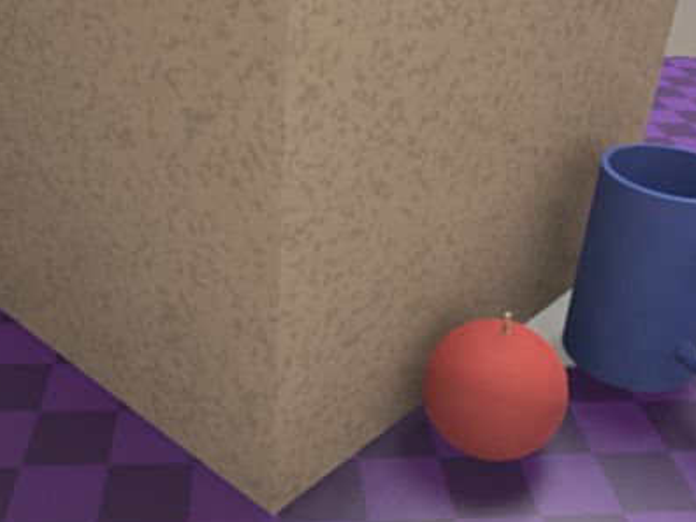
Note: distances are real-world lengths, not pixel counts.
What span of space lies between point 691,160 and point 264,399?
0.25m

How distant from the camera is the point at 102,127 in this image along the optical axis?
12.60 inches

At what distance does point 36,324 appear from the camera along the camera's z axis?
420 mm

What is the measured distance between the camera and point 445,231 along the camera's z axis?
1.165ft

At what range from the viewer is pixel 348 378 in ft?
1.11

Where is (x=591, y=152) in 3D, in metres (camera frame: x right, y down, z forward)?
(0.126, -0.057, 0.444)

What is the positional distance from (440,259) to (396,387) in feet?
0.20

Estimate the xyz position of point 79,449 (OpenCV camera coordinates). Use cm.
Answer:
(-11.3, 7.9, 36.1)

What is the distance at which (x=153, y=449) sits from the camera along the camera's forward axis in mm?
364

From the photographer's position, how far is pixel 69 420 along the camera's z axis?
0.38 meters

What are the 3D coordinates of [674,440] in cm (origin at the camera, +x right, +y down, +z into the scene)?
(14.8, 8.1, 39.1)

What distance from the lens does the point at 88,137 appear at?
329 millimetres

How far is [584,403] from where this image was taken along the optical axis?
410 millimetres

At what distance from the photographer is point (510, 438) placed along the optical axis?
34.4 centimetres
